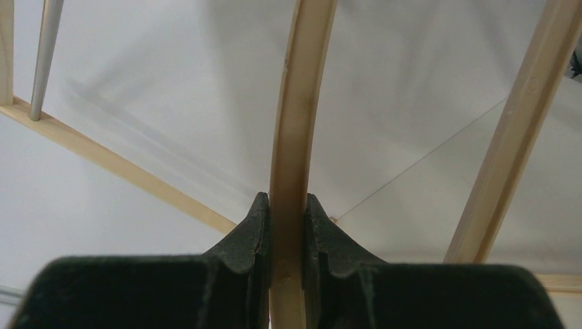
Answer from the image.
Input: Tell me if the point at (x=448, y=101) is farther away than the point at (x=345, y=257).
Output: yes
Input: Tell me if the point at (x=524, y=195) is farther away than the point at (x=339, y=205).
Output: no
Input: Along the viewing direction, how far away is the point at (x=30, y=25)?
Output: 38.3 cm
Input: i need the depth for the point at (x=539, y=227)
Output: 40.4 cm
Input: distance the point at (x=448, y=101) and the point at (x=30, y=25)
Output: 64.3 cm
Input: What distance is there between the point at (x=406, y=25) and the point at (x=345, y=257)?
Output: 45.8 cm
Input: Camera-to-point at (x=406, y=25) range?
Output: 43.7 cm
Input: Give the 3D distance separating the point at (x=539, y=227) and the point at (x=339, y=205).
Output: 35.5 cm
